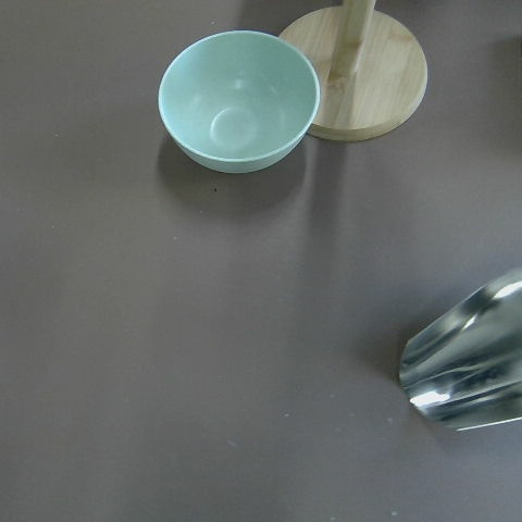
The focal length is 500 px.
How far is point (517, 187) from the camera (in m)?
0.42
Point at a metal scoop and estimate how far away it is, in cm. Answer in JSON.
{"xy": [480, 364], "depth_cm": 35.7}
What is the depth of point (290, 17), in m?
0.51
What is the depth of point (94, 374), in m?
0.41
